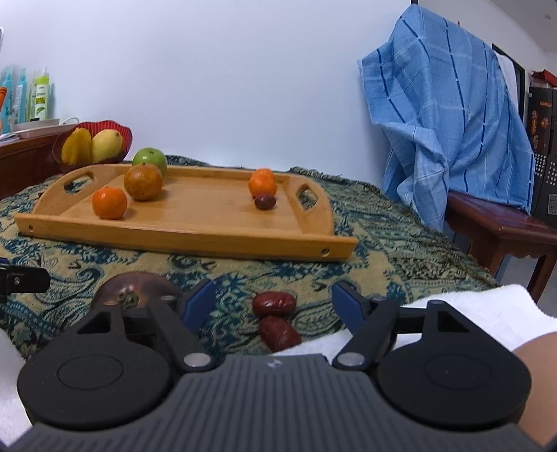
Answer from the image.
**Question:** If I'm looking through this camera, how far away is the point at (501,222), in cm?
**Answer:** roughly 44.6 centimeters

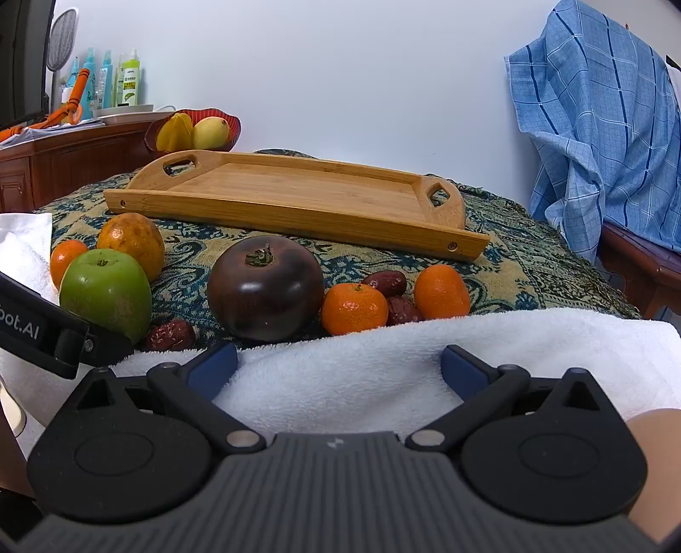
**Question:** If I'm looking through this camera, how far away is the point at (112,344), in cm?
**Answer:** roughly 11.8 centimeters

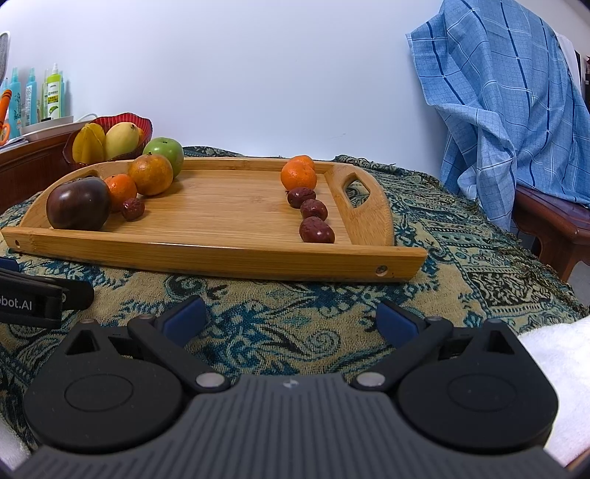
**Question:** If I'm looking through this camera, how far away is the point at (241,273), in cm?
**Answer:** roughly 17.6 centimeters

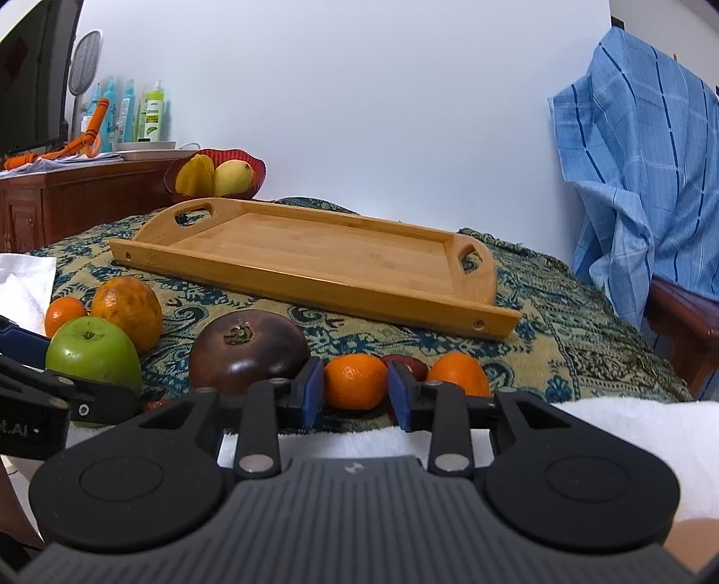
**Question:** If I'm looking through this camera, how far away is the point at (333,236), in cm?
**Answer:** roughly 42.6 centimeters

